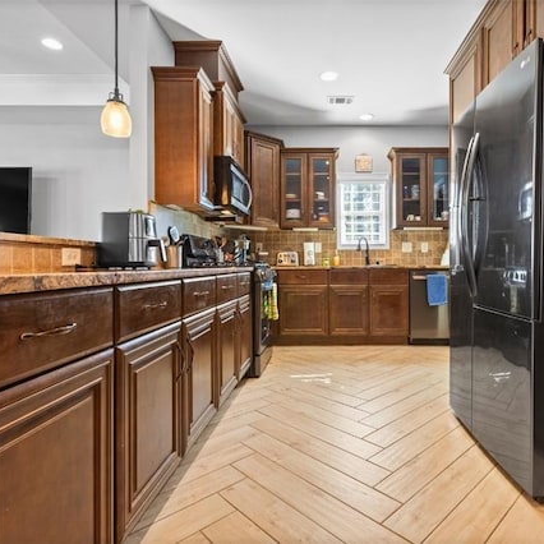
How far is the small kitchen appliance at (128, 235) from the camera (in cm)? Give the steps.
Edge pixels: (97, 251), (166, 252)
Physical size ≈ 34.7 cm
Apparent size = √((166 - 97)² + (252 - 251)²) = 69 px
Focal length ≈ 380 px
Distance from the camera = focal length · physical size / apparent size = 380 · 34.7 / 69 = 191.1 cm
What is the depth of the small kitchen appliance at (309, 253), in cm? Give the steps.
Edge pixels: (309, 241), (310, 266)
Physical size ≈ 30.4 cm
Apparent size = √((310 - 309)² + (266 - 241)²) = 25 px
Distance from the camera = focal length · physical size / apparent size = 380 · 30.4 / 25 = 462.1 cm
